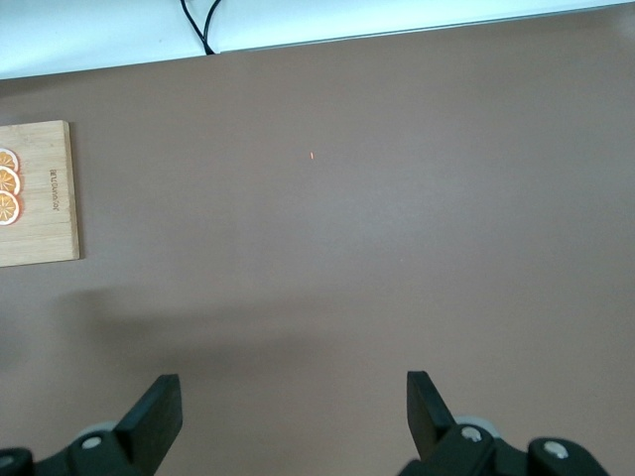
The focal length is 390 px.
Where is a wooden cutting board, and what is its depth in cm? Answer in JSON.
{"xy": [38, 218], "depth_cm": 64.3}
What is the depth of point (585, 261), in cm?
62.4
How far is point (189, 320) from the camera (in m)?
0.642
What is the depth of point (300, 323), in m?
0.636
